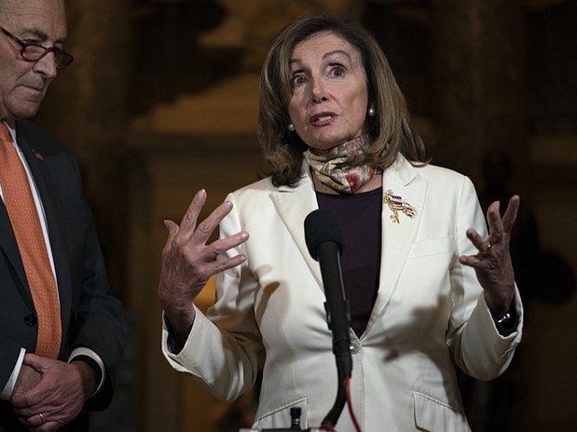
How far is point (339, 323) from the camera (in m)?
4.066
